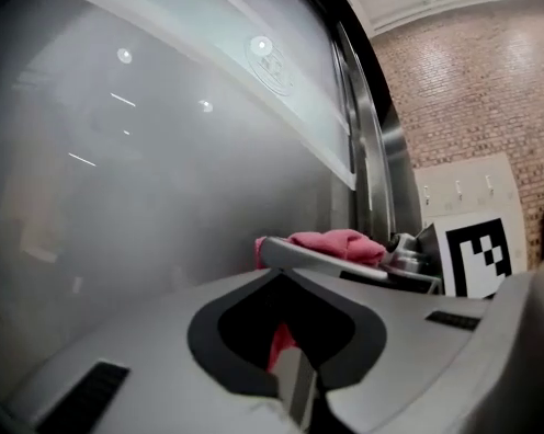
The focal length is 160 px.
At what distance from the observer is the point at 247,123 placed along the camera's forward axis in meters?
0.172

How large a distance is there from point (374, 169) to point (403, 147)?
122.6 cm

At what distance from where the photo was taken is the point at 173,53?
0.098 meters

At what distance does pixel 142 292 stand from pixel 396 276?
17.2 centimetres

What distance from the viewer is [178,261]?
0.124 m

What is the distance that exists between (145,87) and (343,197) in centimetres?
41.0

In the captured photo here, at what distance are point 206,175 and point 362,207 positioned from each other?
385mm

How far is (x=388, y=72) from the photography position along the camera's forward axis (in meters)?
1.688

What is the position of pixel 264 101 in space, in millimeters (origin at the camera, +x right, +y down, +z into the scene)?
(-10, -158, 191)

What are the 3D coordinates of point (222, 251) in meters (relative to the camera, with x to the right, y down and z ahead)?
(-0.047, 0.034, 0.155)

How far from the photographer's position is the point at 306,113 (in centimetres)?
27.1

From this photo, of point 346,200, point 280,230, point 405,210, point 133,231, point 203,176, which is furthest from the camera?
point 405,210

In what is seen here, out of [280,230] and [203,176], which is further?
[280,230]

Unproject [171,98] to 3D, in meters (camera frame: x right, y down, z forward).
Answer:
(-0.090, -0.102, 0.108)

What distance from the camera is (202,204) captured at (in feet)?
0.458

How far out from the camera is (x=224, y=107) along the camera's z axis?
0.487 feet

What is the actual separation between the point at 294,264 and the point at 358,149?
1.500 feet

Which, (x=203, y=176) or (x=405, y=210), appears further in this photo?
(x=405, y=210)

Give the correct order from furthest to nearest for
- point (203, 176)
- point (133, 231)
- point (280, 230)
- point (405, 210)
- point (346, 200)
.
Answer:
1. point (405, 210)
2. point (346, 200)
3. point (280, 230)
4. point (203, 176)
5. point (133, 231)

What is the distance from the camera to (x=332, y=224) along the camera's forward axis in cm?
33.0

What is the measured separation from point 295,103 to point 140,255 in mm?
302

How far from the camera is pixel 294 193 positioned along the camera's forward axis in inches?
9.41

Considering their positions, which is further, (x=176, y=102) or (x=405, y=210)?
(x=405, y=210)
